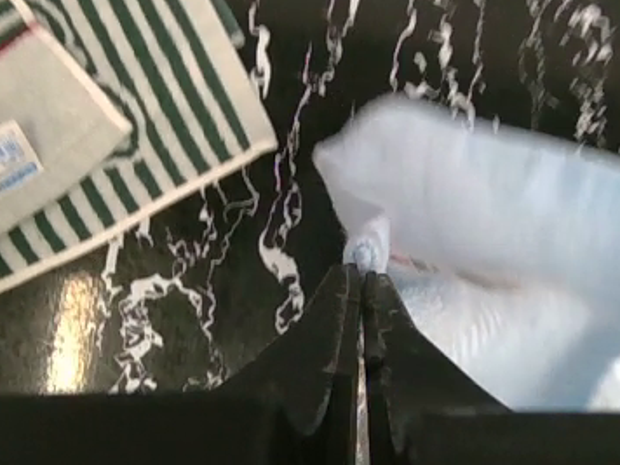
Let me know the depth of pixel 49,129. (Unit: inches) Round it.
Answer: 16 in
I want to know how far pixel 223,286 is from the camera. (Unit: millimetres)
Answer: 432 mm
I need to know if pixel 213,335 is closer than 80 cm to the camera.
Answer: yes
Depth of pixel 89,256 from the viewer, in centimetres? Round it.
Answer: 42 cm
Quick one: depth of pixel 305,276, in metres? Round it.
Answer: 0.44 m
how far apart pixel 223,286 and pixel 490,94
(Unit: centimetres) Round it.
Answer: 23 cm
